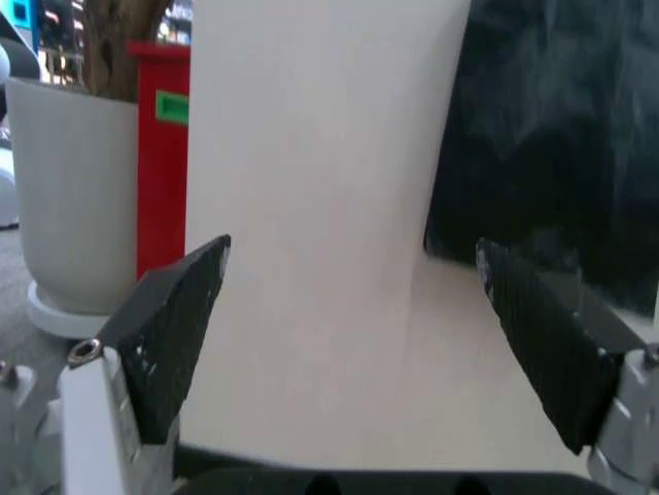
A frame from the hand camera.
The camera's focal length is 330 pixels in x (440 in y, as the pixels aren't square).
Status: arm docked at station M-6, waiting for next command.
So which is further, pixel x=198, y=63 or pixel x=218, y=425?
pixel x=218, y=425

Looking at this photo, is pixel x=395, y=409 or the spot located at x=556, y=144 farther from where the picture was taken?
pixel x=395, y=409

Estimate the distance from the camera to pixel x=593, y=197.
45.7 centimeters

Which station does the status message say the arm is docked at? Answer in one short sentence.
The arm is docked at station M-6.

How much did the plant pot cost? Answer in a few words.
Can't tell from the photo.

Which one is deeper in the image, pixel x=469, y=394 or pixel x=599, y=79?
pixel x=469, y=394

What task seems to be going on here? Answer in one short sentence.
The open gripper seems to be facing a pale surface with a dark panel on it, but the exact task isn't clear.

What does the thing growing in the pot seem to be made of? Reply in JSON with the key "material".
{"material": "wood"}

